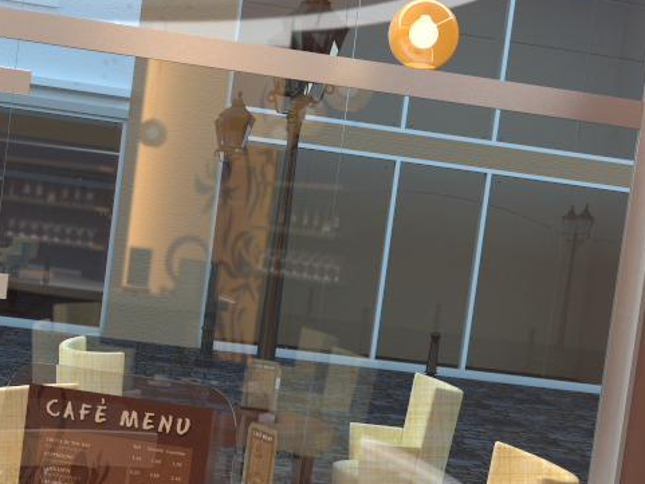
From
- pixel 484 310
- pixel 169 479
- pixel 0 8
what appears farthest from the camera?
pixel 484 310

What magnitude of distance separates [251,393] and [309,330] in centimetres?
43

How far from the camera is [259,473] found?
4264 mm

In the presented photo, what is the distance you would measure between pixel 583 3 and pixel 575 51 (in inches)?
9.7

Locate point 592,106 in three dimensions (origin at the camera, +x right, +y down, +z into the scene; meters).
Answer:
(1.39, -0.69, 6.23)

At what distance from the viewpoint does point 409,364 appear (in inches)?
241

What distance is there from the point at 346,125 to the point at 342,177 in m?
0.26

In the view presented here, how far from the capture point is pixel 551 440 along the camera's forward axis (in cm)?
623

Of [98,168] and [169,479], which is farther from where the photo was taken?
[98,168]

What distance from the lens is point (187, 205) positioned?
5.94 metres

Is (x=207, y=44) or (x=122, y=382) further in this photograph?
(x=207, y=44)

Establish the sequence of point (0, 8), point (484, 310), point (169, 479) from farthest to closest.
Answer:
point (484, 310), point (0, 8), point (169, 479)

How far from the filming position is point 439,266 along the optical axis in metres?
6.13

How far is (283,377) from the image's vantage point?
602 centimetres

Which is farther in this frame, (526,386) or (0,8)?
(526,386)

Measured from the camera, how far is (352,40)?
19.8 ft

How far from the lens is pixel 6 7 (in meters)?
5.79

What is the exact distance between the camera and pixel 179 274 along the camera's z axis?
5.93 meters

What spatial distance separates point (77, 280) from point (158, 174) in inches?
26.1

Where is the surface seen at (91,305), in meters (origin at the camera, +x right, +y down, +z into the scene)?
(-1.15, 0.31, 5.87)

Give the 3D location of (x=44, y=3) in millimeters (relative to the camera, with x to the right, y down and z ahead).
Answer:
(-1348, -1154, 5822)

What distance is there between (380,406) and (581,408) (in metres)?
1.08

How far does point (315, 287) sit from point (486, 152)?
1.12m
